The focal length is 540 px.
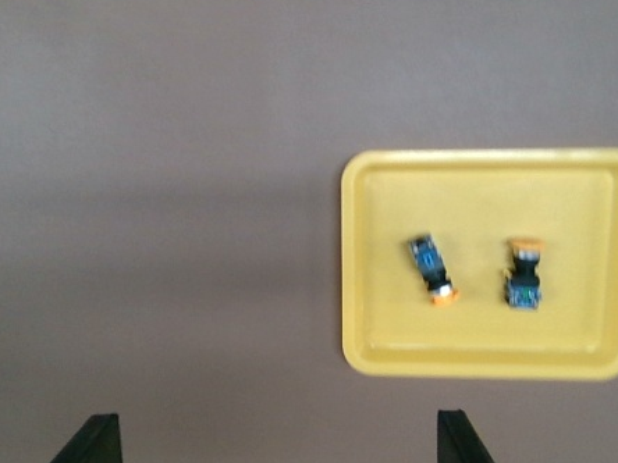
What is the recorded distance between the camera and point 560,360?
633 mm

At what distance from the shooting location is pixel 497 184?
0.62 metres

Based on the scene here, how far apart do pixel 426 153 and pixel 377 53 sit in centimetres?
12.6

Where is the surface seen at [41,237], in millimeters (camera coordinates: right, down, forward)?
(-338, 7, 680)

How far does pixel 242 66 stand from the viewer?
0.62 m

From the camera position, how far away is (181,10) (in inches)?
24.24

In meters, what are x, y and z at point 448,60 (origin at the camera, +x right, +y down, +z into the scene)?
(0.156, -0.191, 0.596)

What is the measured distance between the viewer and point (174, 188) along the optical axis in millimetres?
653

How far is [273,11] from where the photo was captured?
1.987 ft

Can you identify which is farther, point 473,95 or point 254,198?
point 254,198

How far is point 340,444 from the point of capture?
2.267 ft

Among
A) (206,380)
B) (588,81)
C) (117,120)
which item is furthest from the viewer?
(206,380)

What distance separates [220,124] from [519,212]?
363 millimetres

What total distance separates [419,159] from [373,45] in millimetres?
138

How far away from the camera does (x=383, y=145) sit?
620 mm

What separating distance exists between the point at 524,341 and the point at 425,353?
0.12m

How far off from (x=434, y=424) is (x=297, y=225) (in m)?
0.30

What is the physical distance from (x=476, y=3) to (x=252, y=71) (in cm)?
26.0

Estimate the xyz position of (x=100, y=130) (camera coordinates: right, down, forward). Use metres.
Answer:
(-0.251, -0.123, 0.650)

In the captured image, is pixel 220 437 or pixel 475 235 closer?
pixel 475 235

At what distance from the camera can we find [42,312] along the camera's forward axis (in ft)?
2.29

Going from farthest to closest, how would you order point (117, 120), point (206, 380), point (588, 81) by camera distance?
point (206, 380)
point (117, 120)
point (588, 81)

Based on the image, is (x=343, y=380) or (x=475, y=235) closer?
(x=475, y=235)
